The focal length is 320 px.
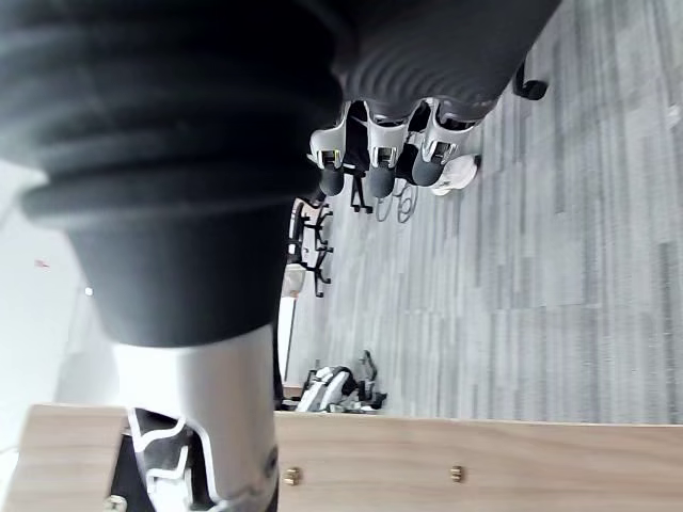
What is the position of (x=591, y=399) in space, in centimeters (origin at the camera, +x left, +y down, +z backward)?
(-57.1, 28.7, -69.7)

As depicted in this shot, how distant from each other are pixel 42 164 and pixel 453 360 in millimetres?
1272

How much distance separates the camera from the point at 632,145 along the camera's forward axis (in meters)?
0.681

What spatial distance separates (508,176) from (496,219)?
5.34 inches

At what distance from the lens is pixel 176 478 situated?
60 millimetres

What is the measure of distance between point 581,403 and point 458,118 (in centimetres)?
87.9

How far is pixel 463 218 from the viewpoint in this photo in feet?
3.950

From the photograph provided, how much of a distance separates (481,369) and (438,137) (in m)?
1.066

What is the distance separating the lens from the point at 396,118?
109 mm

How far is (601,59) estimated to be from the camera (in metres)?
0.759

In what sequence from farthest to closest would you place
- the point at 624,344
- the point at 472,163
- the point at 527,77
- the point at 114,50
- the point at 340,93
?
the point at 472,163, the point at 527,77, the point at 624,344, the point at 340,93, the point at 114,50

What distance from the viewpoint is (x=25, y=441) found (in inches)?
6.75

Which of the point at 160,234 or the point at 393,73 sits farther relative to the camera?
the point at 393,73

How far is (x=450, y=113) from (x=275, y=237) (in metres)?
0.077

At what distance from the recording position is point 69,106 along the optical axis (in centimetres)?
4.5

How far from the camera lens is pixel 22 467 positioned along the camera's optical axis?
0.545 feet

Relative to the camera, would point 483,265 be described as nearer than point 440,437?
No

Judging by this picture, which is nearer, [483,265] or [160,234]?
[160,234]

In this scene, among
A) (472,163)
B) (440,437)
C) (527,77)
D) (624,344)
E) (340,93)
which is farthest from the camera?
(472,163)

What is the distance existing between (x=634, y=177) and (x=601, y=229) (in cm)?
12.2

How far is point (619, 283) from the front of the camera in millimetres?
672

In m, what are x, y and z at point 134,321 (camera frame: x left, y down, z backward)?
(0.035, 0.009, -0.056)

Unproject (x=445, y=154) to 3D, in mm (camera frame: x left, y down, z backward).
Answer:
(-52, -53, -148)
